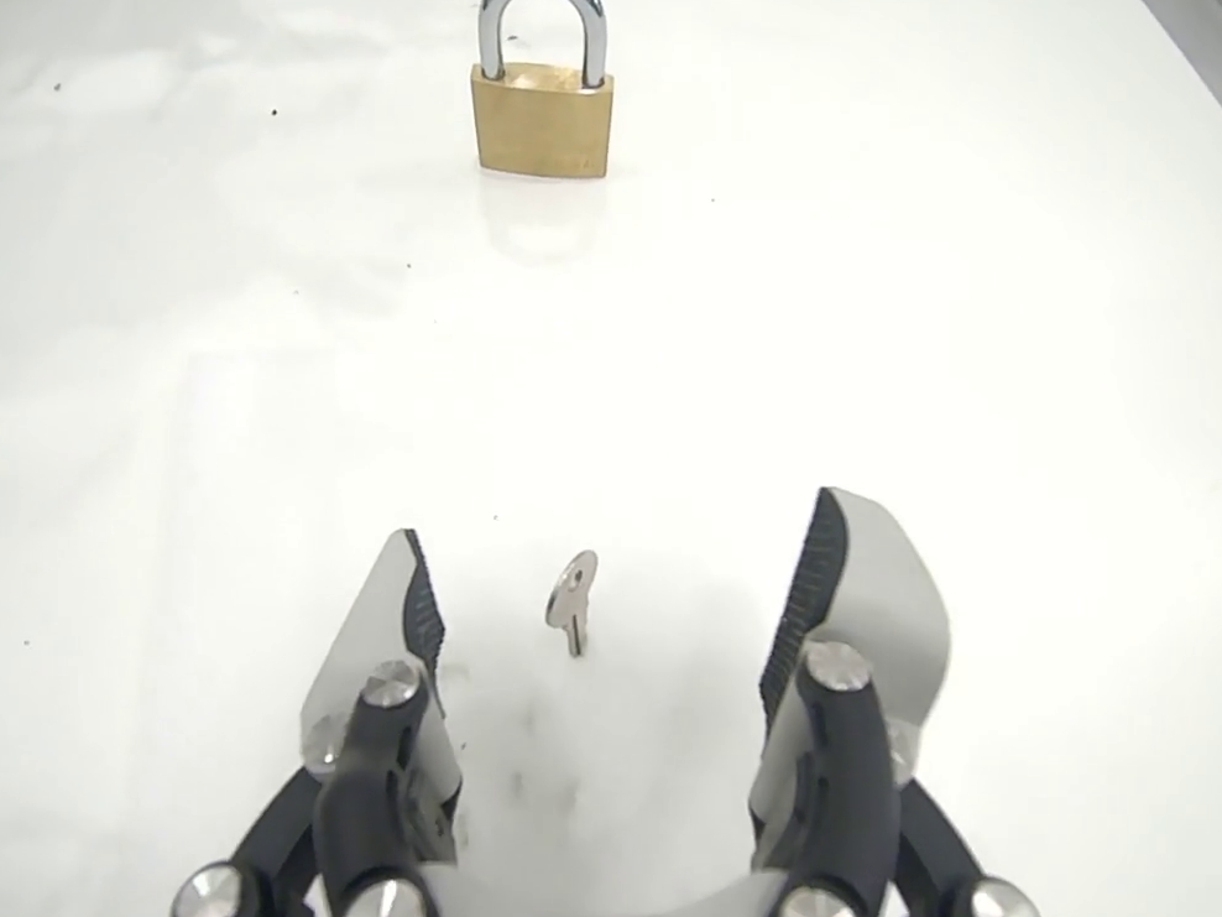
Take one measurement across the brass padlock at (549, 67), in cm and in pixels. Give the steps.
Actual size ≈ 4.0 cm
Endpoints: (474, 67), (604, 67)
Size in the image = 604 − 474 = 130 px
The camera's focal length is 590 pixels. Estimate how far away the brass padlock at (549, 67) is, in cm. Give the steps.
Depth = focal length × actual size / size in the image = 590 × 4.0 / 130 = 18.2 cm
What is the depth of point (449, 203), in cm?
20.1
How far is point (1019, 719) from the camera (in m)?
0.159
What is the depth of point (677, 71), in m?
0.231
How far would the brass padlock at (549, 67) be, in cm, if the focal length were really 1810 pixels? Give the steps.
Depth = focal length × actual size / size in the image = 1810 × 4.0 / 130 = 55.7 cm
